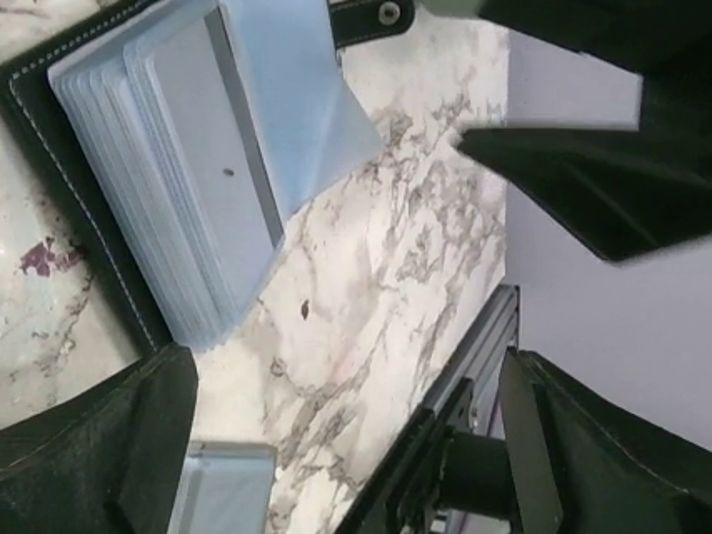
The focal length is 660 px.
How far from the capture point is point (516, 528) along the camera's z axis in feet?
1.58

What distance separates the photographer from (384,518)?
43.2 cm

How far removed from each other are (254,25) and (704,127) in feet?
0.53

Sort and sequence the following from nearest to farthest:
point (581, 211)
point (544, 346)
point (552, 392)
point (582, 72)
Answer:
point (552, 392), point (581, 211), point (582, 72), point (544, 346)

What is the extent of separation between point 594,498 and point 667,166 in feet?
0.44

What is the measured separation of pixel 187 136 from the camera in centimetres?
19.0

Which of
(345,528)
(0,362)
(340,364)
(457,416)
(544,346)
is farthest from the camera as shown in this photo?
(544,346)

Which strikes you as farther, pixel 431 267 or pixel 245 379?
pixel 431 267

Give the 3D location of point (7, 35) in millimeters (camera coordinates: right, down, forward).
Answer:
(-84, -56, 160)

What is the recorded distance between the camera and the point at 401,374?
0.45 meters

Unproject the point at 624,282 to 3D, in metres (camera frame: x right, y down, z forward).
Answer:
(0.301, 0.018, 0.722)

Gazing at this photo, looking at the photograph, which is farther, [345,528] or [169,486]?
[345,528]

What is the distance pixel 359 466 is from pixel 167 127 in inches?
10.60

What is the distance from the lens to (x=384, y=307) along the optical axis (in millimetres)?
408

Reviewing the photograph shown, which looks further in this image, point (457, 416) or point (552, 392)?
point (457, 416)

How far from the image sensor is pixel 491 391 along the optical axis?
71.5cm

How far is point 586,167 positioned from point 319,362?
172 millimetres

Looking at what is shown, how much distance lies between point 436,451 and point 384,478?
0.281ft

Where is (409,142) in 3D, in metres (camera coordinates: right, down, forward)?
(0.035, -0.080, 0.424)

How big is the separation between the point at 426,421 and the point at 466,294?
146 mm

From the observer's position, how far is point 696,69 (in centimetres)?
24.2

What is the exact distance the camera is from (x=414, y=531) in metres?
0.47

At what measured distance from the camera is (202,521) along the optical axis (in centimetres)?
23.2
